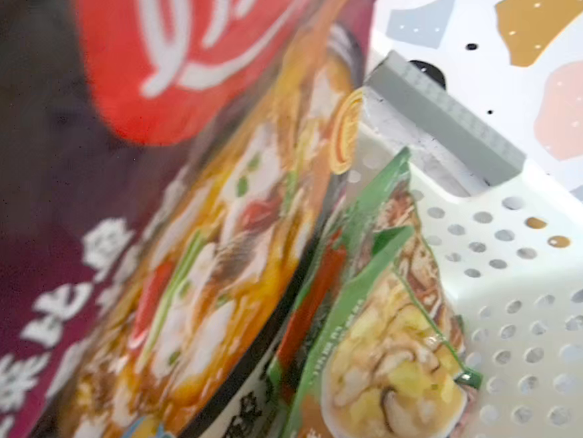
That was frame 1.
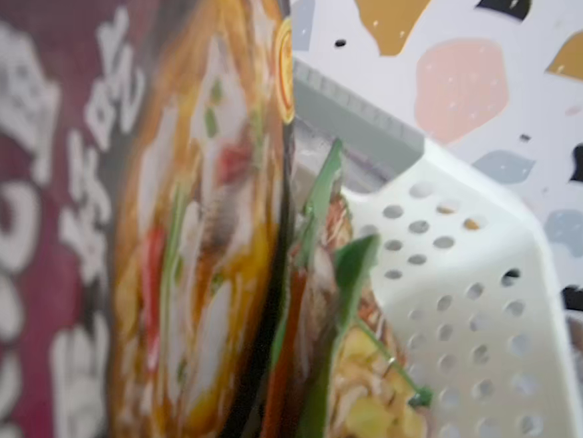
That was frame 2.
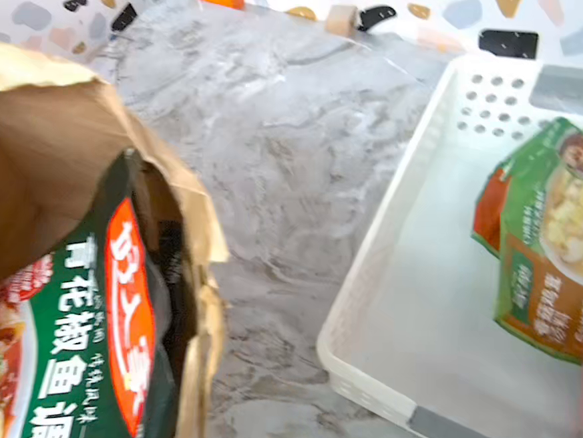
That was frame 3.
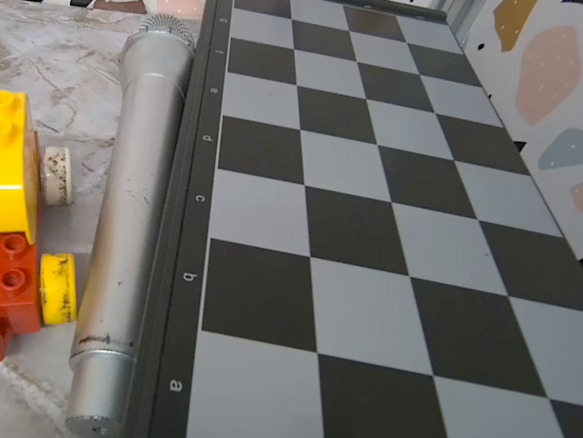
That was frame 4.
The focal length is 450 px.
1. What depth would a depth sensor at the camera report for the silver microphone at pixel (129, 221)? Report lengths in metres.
approximately 0.177 m
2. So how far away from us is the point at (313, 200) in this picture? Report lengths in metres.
approximately 0.207 m
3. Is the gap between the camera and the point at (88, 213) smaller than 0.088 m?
no
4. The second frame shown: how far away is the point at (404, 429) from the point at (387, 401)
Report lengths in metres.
approximately 0.013 m
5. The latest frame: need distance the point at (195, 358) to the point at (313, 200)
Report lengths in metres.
approximately 0.092 m
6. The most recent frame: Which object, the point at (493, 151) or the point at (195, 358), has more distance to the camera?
the point at (493, 151)
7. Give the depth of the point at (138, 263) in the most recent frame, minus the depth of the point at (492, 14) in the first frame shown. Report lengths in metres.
-0.167 m
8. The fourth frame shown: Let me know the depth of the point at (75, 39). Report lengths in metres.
approximately 0.315 m
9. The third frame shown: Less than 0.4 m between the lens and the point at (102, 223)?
yes
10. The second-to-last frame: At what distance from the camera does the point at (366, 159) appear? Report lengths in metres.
approximately 0.501 m
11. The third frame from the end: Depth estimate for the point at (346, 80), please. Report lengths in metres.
approximately 0.327 m
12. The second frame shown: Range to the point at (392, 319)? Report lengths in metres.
approximately 0.259 m
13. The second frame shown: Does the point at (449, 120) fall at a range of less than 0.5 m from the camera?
yes
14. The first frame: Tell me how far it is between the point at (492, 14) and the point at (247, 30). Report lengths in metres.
approximately 0.310 m
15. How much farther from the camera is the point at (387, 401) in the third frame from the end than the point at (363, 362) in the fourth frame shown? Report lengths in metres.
0.031 m
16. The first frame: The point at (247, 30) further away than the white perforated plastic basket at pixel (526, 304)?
no
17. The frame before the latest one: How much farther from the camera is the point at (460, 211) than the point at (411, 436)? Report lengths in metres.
approximately 0.104 m
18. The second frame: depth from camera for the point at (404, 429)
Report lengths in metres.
approximately 0.192 m
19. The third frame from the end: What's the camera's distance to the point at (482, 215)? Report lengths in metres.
approximately 0.224 m
